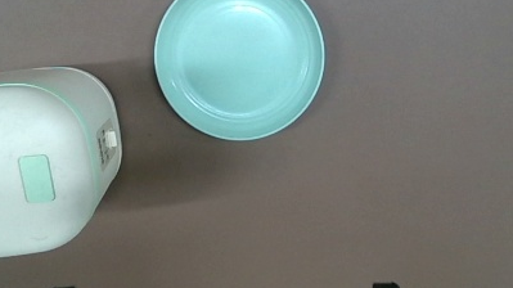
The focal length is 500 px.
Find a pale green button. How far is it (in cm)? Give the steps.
Position in the image: (34, 166)
Opposite edges: (32, 155), (41, 202)
Size in pixels = √((41 - 32)² + (202 - 155)²) = 48 px
Physical size ≈ 4.4 cm
Distance from the camera = focal length · physical size / size in pixels = 500 · 4.4 / 48 = 45.8 cm
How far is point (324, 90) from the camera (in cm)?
61.7
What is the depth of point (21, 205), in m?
0.443
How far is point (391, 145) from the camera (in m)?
0.637
